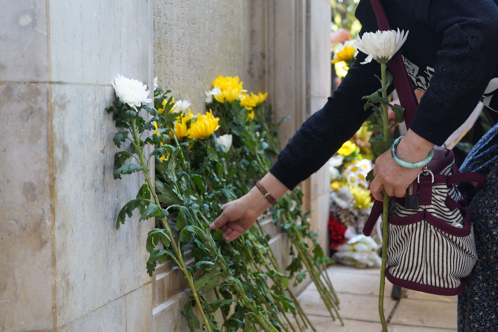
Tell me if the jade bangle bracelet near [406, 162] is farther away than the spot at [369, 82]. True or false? false
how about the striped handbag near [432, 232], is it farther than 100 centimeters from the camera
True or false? true
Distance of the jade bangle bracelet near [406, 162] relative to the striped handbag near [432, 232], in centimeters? about 13.1 centimeters
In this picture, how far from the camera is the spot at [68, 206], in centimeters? about 119.2 centimeters
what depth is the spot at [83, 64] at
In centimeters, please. about 121.1 centimeters
